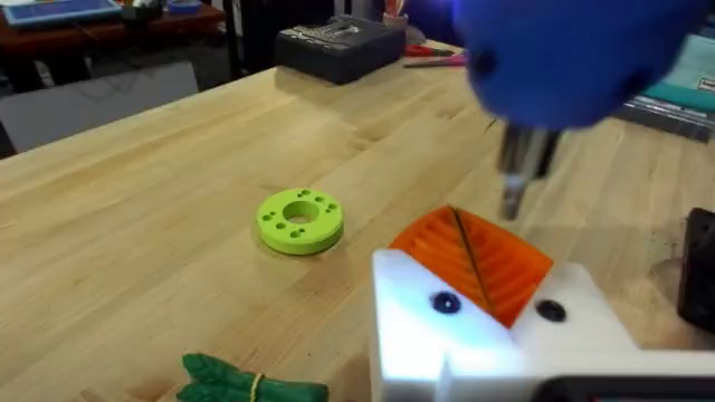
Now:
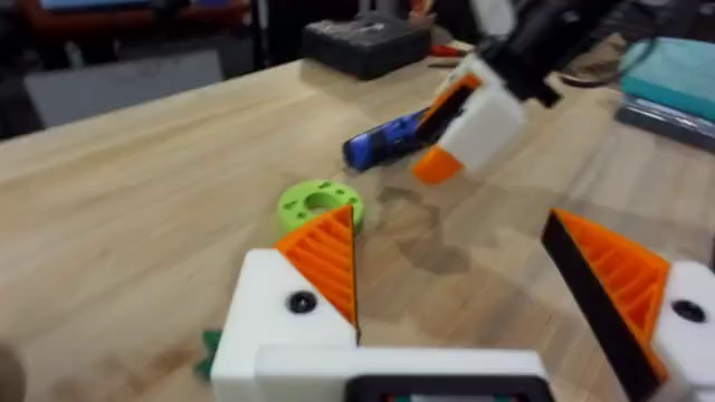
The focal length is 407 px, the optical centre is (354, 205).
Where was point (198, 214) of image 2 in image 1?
[175, 232]
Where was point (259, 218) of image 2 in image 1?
[238, 231]
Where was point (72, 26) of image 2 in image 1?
[39, 45]
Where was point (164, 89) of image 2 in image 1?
[140, 104]
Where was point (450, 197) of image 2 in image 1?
[430, 197]
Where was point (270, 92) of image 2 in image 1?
[245, 102]
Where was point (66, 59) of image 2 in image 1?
[38, 79]
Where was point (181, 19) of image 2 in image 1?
[152, 32]
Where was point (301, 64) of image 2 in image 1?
[275, 71]
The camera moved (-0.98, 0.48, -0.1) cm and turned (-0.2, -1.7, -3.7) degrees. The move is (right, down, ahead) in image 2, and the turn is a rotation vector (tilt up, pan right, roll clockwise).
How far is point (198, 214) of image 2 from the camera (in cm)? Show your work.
In image 1: (175, 232)
Lens distortion: small
With the camera's turn undone = (175, 232) rotated by (0.2, 1.7, 3.7) degrees = (188, 219)
Disparity in x = 188 − 198 = -10 px
Pixels from centre = 188 − 354 = -166 px
Depth = (focal length × move right − pixels from centre × move ahead) ÷ disparity = (407 × (-0.98) − (-166) × (-0.1)) ÷ (-10) = (-398.86 − 16.6) ÷ (-10) = -415.46 ÷ (-10) = 41.5 cm
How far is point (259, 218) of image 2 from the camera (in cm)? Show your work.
In image 1: (238, 231)
Lens distortion: small
With the camera's turn undone = (238, 231) rotated by (0.2, 1.7, 3.7) degrees = (250, 222)
Disparity in x = 250 − 259 = -9 px, too small to triangulate
Estimated depth ≈ 42.4 cm
